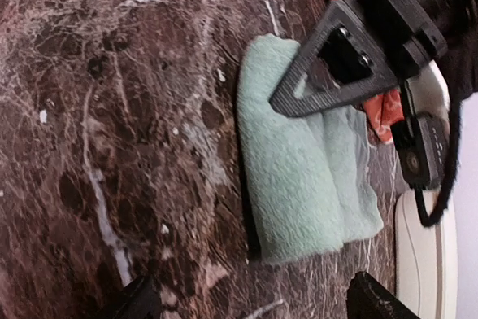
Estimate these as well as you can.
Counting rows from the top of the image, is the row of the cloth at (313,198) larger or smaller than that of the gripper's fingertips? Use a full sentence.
The row number is smaller for the cloth at (313,198).
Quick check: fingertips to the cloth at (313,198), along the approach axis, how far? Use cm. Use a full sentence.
Along where the gripper points, the separation between its tips and the cloth at (313,198) is 5.1 cm.
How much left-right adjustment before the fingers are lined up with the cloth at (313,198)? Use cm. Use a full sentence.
The TCP must translate sideways to align with the cloth at (313,198), by 3.0 cm right.
